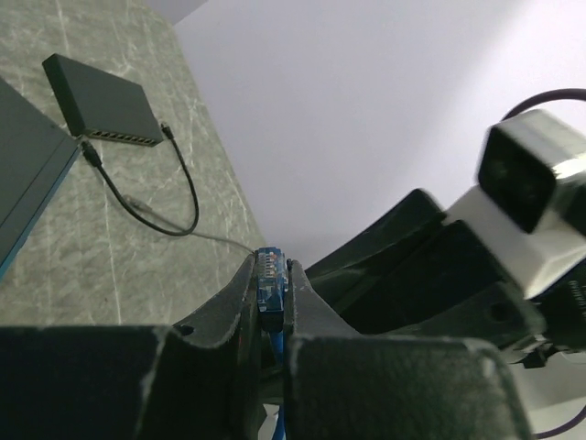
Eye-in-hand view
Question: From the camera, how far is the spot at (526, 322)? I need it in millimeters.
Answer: 136 mm.

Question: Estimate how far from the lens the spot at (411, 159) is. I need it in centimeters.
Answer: 78.6 cm.

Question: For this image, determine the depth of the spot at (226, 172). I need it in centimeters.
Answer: 82.0 cm.

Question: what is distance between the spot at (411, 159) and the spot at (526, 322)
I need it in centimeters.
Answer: 69.5 cm.

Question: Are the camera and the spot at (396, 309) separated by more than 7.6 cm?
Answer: Yes.

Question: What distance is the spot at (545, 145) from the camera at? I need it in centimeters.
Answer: 14.4 cm.

